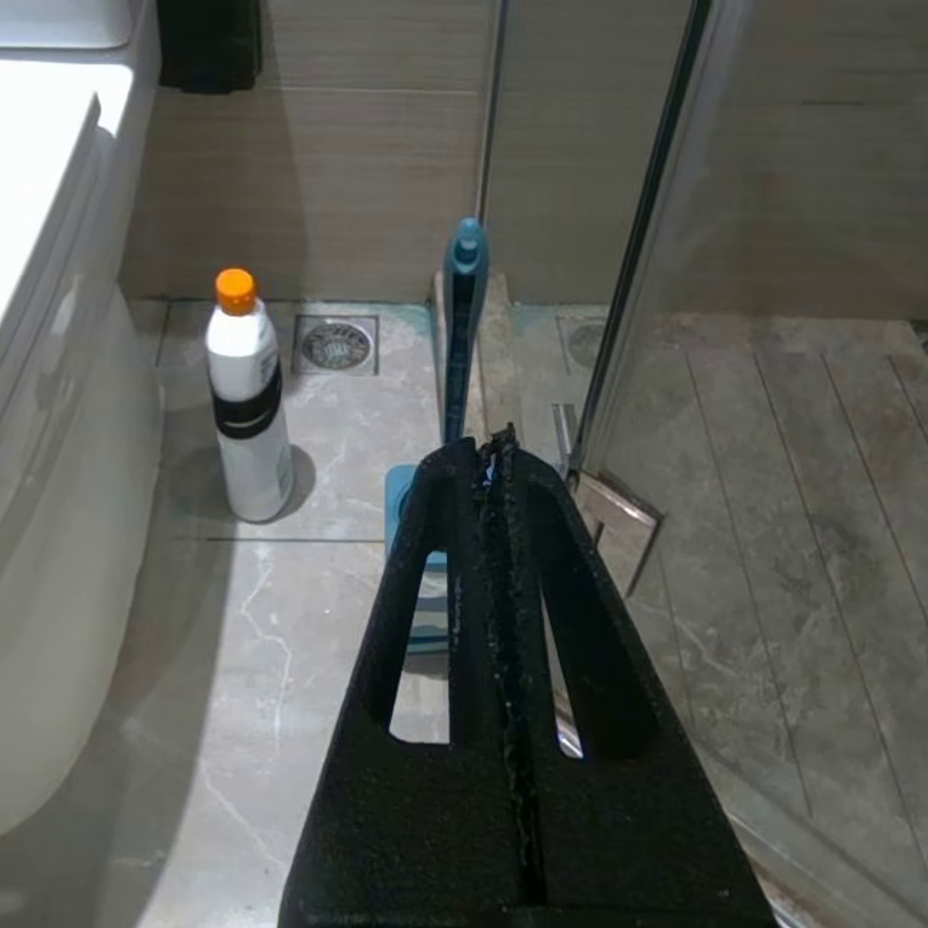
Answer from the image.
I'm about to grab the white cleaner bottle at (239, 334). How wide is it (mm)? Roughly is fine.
56
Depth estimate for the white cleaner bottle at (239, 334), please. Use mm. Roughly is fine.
721
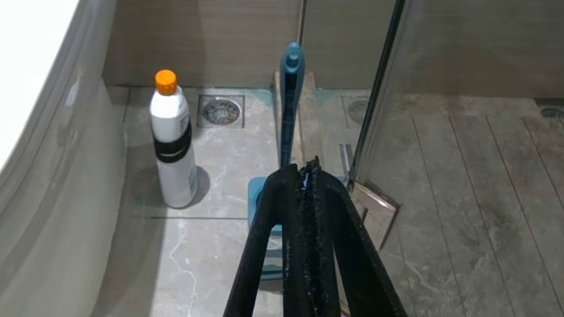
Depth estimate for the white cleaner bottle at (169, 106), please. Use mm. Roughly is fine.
718
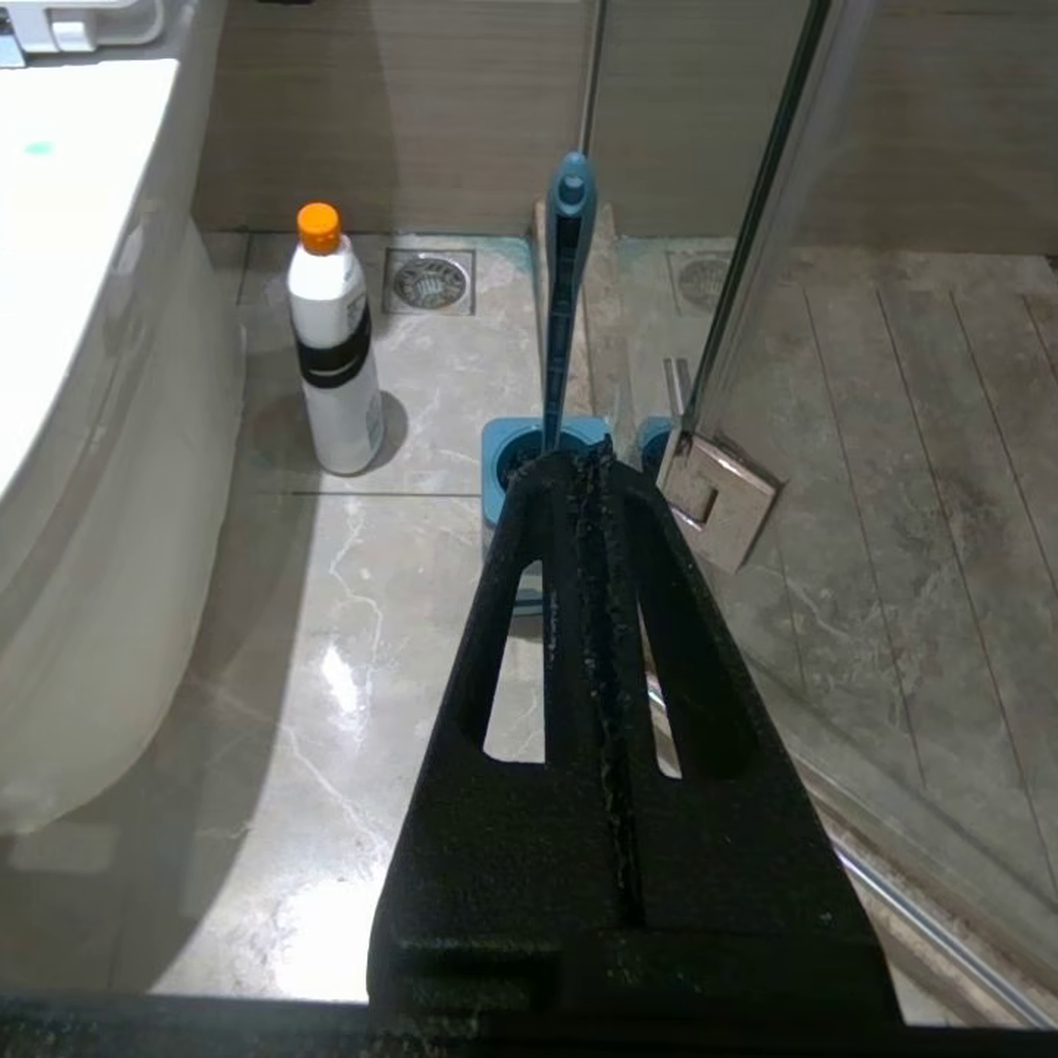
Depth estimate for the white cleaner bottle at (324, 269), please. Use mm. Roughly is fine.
681
